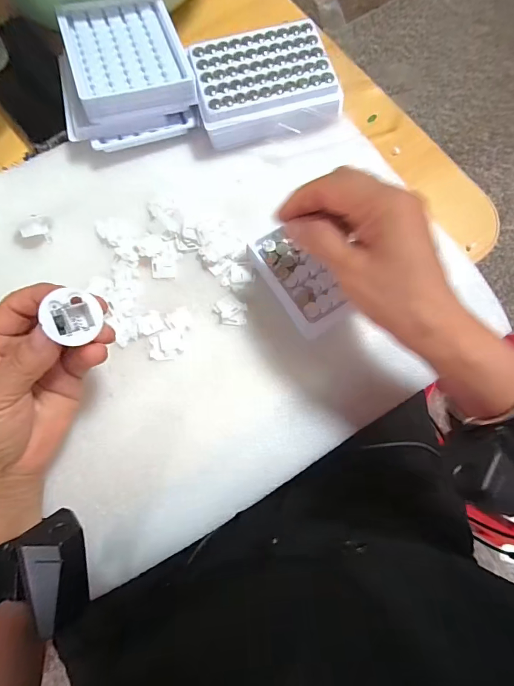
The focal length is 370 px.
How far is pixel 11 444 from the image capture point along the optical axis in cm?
22.3

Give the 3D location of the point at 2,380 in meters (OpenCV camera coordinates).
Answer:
(-0.144, 0.021, 0.210)

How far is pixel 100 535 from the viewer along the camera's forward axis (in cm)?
27.8

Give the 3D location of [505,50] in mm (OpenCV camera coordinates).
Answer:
(1007, -1186, 1502)

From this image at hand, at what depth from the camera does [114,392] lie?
0.300m

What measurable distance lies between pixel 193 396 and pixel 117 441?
69 mm

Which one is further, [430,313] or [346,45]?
[346,45]

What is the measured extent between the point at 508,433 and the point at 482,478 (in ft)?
0.135

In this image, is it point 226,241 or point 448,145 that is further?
point 448,145

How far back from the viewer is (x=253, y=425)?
29.7 centimetres

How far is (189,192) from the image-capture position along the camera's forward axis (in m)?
0.346

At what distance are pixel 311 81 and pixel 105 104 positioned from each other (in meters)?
0.183

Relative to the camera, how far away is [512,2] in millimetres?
1567

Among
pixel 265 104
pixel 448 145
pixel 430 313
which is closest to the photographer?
pixel 430 313

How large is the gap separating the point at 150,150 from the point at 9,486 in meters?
0.310

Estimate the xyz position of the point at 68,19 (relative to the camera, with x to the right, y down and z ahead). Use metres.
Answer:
(-0.175, -0.299, 0.342)

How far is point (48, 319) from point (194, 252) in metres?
0.154

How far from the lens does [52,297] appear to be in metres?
0.208

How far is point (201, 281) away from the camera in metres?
0.324

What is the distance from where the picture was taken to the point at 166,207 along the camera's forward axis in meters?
0.340

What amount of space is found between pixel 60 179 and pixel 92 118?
65mm

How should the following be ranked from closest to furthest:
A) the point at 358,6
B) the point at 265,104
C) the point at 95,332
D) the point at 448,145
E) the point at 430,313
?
the point at 430,313 < the point at 95,332 < the point at 265,104 < the point at 448,145 < the point at 358,6

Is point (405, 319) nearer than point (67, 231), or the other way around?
point (405, 319)
